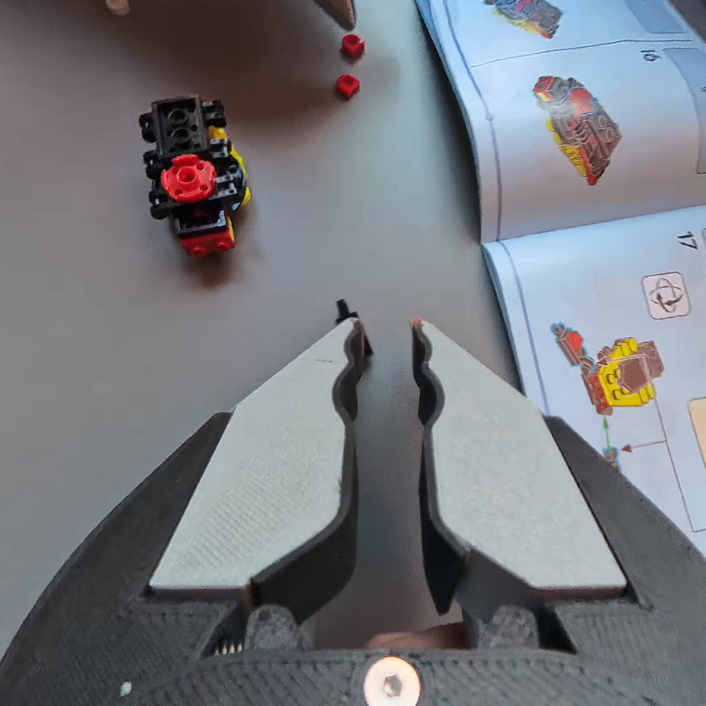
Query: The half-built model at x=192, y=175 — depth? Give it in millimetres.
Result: Roughly 159 millimetres.
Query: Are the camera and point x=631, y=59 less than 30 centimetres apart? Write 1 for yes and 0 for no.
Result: 1
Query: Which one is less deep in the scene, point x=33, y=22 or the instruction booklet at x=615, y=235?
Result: Closer: the instruction booklet at x=615, y=235
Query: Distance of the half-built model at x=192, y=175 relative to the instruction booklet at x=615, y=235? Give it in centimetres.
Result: That's roughly 15 centimetres.
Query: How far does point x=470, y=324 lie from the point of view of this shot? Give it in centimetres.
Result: Approximately 16 centimetres.
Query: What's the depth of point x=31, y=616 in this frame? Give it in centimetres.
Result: Roughly 6 centimetres from the viewpoint.
